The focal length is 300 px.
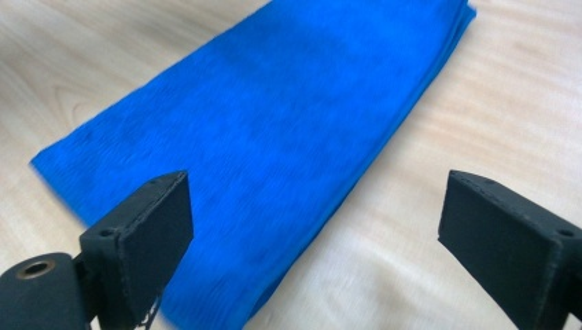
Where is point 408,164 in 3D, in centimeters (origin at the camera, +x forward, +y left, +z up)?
(16.5, -6.5, 0.0)

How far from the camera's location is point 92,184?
157 mm

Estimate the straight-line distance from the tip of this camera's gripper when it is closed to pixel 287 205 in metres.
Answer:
0.041

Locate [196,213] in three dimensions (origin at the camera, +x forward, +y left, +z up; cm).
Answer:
(14.9, 4.7, -2.5)

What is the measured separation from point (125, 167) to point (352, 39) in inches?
7.00

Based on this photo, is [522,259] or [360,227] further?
[360,227]

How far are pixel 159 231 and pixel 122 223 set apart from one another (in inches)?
0.47

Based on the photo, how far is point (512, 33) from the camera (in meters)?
0.227

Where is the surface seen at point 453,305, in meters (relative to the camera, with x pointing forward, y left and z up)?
(0.124, -0.069, -0.059)

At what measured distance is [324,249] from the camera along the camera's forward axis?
0.140 metres

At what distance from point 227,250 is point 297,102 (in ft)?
0.329

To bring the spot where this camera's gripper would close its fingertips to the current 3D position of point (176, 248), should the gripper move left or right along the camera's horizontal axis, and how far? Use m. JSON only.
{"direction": "left", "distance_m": 0.041}

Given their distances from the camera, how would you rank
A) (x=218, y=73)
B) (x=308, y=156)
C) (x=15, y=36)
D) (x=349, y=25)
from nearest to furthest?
1. (x=308, y=156)
2. (x=218, y=73)
3. (x=349, y=25)
4. (x=15, y=36)

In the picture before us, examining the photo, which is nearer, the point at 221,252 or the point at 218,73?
the point at 221,252

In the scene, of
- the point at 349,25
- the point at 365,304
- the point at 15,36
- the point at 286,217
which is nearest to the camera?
the point at 365,304

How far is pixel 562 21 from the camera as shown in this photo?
233 millimetres

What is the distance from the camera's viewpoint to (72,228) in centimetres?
15.1

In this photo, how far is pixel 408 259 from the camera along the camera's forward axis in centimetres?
13.6

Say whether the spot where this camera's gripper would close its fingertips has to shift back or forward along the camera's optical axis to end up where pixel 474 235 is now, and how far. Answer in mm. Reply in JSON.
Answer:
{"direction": "back", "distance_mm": 31}

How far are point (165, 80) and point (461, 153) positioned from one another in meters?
0.191

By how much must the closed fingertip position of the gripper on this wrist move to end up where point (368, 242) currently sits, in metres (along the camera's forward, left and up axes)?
(0.029, -0.028, -0.030)

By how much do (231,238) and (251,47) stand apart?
0.480ft

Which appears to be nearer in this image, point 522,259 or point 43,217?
point 522,259

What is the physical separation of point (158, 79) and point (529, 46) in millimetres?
267

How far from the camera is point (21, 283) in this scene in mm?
54

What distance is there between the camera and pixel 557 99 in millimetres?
187

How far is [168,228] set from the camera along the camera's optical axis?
80 mm
